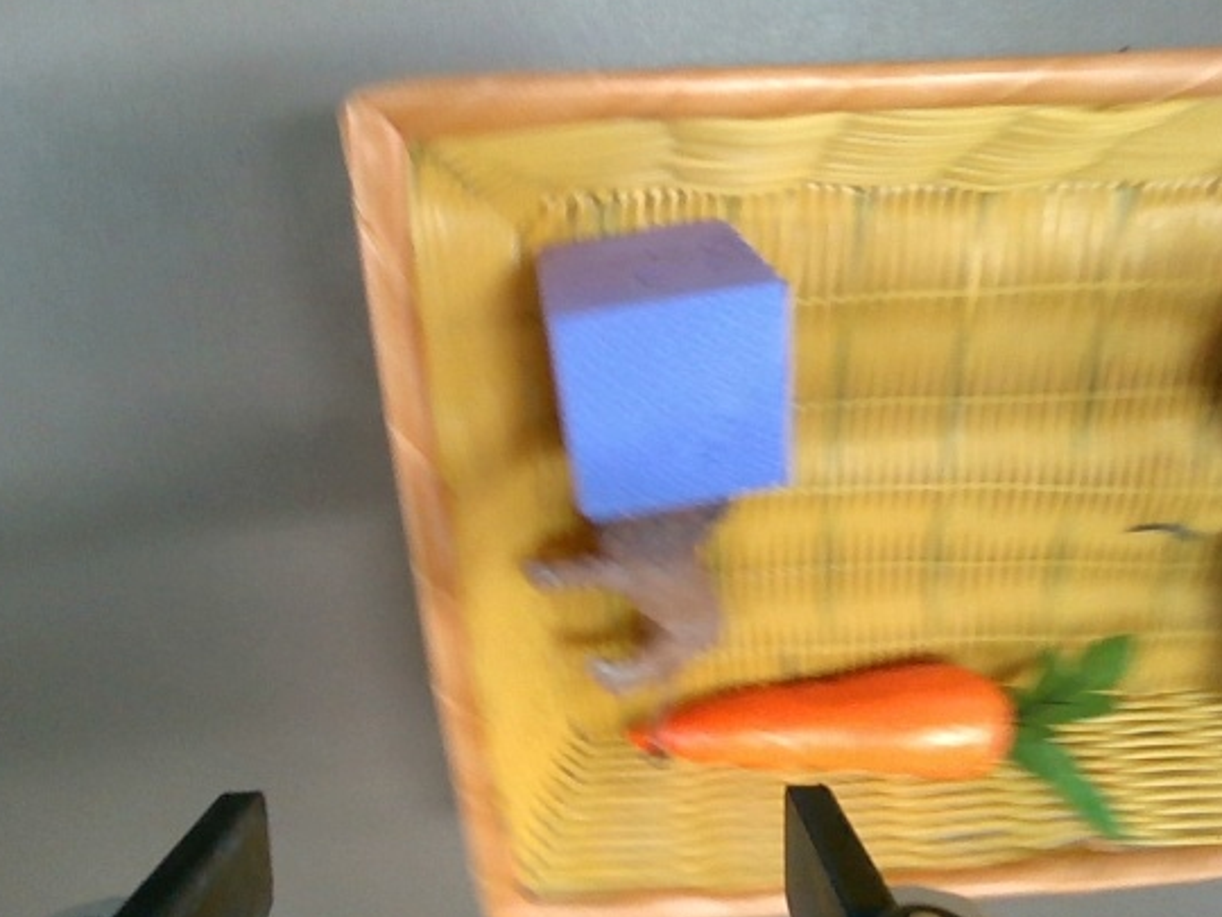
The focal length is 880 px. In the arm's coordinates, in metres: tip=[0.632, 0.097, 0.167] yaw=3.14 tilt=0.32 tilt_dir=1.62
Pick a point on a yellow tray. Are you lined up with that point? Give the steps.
Yellow tray: pixel (426, 501)
Spot straight below the gripper: (543, 472)
Error right in the picture ≈ -0.031 m
Error up in the picture ≈ 0.017 m, after correcting for the viewing angle (in raw pixels, the point is below the landing spot)
Picture right, in the arm's axes = (cos(yaw), sin(yaw)) = (cos(3.14), sin(3.14)) = (-1.000, 0.002)
Picture up, in the arm's axes = (-sin(yaw), cos(yaw)) = (-0.002, -1.000)
Move = error right * picture right + error up * picture up = -0.031 * (-1.000, 0.002) + 0.017 * (-0.002, -1.000) = (0.031, -0.017) m
New position = tip + move = (0.632, 0.097) + (0.031, -0.017) = (0.663, 0.080) m
Length of the move = sqrt(0.031^2 + (-0.017)^2) = 0.035 m
Lined up (within 0.02 m)? 0.035 >= 0.02, so no
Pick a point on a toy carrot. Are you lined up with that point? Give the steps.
Toy carrot: pixel (833, 716)
Spot straight below the gripper: (543, 472)
Error right in the picture ≈ 0.109 m
Error up in the picture ≈ -0.105 m
Picture right, in the arm's axes = (cos(yaw), sin(yaw)) = (cos(3.14), sin(3.14)) = (-1.000, 0.002)
Picture up, in the arm's axes = (-sin(yaw), cos(yaw)) = (-0.002, -1.000)
Move = error right * picture right + error up * picture up = 0.109 * (-1.000, 0.002) + (-0.105) * (-0.002, -1.000) = (-0.109, 0.105) m
New position = tip + move = (0.632, 0.097) + (-0.109, 0.105) = (0.523, 0.202) m
Length of the move = sqrt((-0.109)^2 + 0.105^2) = 0.151 m
Lined up (within 0.02 m)? 0.151 >= 0.02, so no
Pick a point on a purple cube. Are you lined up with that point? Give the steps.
Purple cube: pixel (668, 365)
Spot straight below the gripper: (543, 472)
Error right in the picture ≈ 0.034 m
Error up in the picture ≈ 0.055 m
Picture right, in the arm's axes = (cos(yaw), sin(yaw)) = (cos(3.14), sin(3.14)) = (-1.000, 0.002)
Picture up, in the arm's axes = (-sin(yaw), cos(yaw)) = (-0.002, -1.000)
Move = error right * picture right + error up * picture up = 0.034 * (-1.000, 0.002) + 0.055 * (-0.002, -1.000) = (-0.034, -0.055) m
New position = tip + move = (0.632, 0.097) + (-0.034, -0.055) = (0.598, 0.042) m
Length of the move = sqrt((-0.034)^2 + (-0.055)^2) = 0.065 m
Lined up (within 0.02 m)? 0.065 >= 0.02, so no
